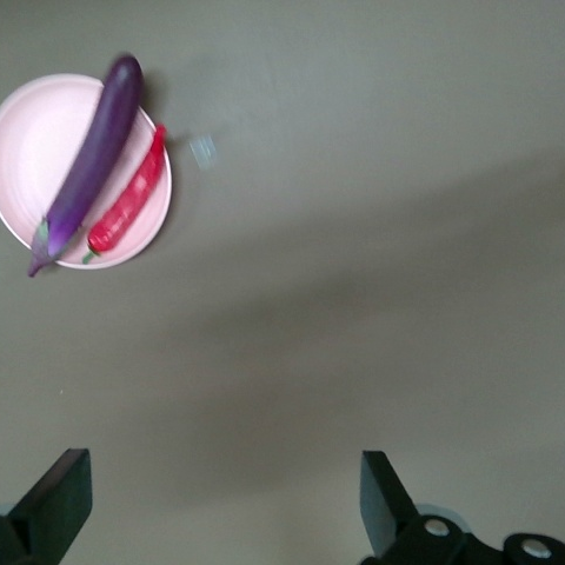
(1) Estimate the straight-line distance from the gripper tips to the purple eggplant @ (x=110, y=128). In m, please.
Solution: 0.366
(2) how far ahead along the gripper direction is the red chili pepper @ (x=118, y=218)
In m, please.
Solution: 0.331
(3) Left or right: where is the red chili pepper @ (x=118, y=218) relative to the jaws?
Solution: left
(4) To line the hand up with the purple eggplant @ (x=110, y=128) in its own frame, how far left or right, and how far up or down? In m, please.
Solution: 0.130 left, 0.189 up
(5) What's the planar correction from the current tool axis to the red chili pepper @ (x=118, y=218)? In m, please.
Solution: 0.138 left, 0.107 up
